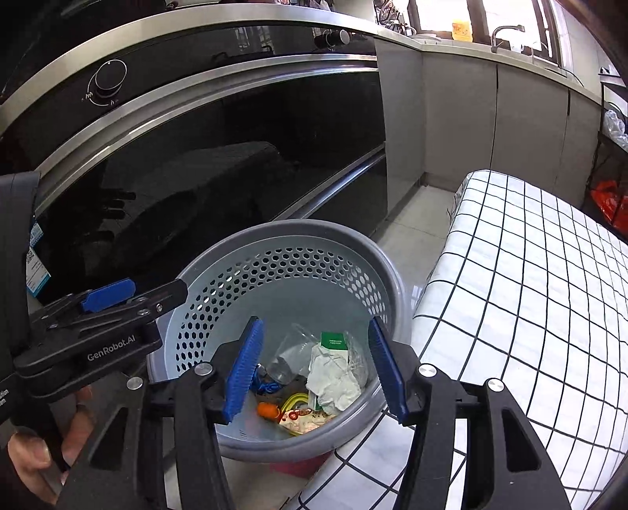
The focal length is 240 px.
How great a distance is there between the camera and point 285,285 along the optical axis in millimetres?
361

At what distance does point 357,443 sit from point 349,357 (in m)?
0.21

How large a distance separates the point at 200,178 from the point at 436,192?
46.72 inches

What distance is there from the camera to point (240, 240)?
305mm

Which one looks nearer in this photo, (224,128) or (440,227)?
(224,128)

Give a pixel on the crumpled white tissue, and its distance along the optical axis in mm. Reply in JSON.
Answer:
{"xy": [334, 383], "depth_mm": 319}

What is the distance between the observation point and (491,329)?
0.17 metres

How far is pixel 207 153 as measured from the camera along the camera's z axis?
0.30 metres

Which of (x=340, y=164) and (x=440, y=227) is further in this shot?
(x=440, y=227)

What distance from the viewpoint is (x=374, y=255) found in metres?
0.23

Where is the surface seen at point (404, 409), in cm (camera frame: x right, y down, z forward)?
(2.7, 4.3, 6.1)

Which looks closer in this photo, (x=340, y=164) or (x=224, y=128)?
(x=224, y=128)

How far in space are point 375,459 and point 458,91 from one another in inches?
49.40

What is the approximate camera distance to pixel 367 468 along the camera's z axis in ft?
0.40

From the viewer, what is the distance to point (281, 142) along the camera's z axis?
15.61 inches

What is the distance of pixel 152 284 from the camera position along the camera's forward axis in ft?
1.00

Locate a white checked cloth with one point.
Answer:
[530,294]

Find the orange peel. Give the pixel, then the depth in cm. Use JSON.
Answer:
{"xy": [267, 410], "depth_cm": 33.8}

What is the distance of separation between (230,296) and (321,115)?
405 mm

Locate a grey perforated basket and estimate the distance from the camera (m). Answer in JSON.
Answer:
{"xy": [243, 255], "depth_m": 0.319}

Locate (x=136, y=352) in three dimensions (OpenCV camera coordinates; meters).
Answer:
(-0.088, 0.042, 0.090)
